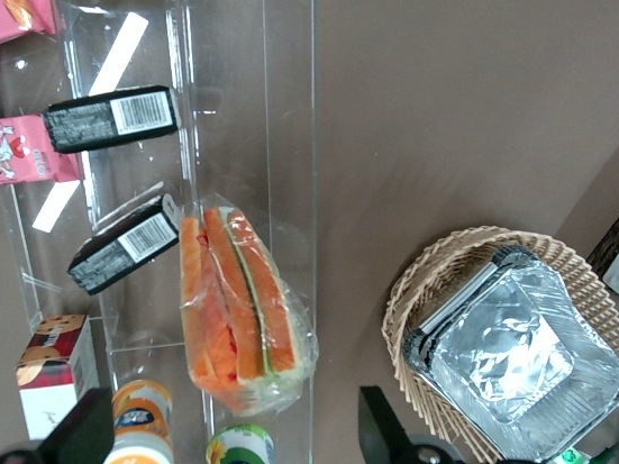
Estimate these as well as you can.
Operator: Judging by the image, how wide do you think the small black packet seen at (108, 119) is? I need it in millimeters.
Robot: 30 millimetres
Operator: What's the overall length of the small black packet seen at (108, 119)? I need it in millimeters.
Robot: 73 millimetres
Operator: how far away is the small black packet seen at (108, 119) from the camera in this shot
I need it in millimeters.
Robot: 251 millimetres
